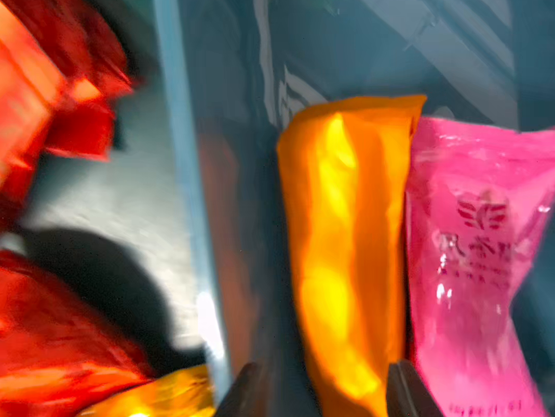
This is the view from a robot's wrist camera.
Operator: Suppose the orange sachet located at <347, 235> and the pink sachet located at <481, 262> trade spots. Would the orange sachet located at <347, 235> then be the one farther right in the image? Return JSON.
Robot: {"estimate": "yes"}
Operator: From the camera's view, to catch the pink sachet located at <481, 262> before it topples sideways into the orange sachet located at <347, 235>, put the support on its right or left side? Return JSON.
Robot: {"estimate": "left"}
